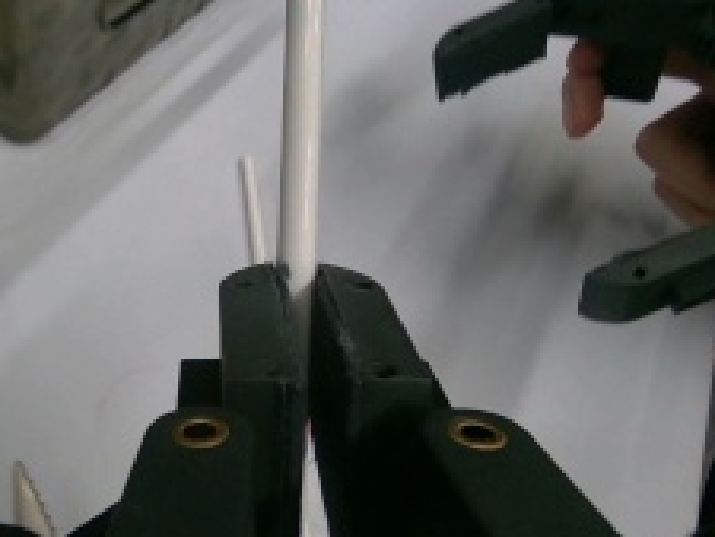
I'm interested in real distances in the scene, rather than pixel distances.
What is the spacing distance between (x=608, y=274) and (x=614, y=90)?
0.092 metres

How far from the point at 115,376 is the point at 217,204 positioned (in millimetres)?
76

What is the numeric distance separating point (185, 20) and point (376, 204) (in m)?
0.112

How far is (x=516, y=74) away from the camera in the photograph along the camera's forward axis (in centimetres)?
35.7

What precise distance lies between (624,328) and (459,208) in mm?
79

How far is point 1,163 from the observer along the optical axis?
213mm

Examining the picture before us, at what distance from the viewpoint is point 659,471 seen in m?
0.260

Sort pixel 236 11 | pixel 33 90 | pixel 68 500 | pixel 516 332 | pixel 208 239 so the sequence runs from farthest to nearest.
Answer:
pixel 236 11, pixel 516 332, pixel 208 239, pixel 33 90, pixel 68 500

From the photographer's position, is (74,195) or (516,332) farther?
(516,332)

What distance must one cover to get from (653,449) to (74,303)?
206 mm

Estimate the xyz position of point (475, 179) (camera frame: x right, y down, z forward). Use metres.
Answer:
(0.047, -0.037, 0.304)

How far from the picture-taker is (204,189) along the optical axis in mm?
243

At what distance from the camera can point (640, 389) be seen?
27.7 cm

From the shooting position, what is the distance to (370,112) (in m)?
0.300

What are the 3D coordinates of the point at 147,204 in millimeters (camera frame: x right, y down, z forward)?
(-72, -22, 229)

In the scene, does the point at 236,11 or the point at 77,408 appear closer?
the point at 77,408

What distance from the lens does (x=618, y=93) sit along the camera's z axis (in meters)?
0.248

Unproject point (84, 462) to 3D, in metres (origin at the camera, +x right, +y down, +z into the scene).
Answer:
(-0.074, 0.053, 0.177)

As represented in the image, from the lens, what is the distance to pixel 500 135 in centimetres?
32.6

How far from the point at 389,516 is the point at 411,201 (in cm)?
21.6

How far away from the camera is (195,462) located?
0.062 m

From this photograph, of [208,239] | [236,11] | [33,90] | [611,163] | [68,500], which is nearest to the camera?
[68,500]

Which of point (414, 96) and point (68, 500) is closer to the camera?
point (68, 500)
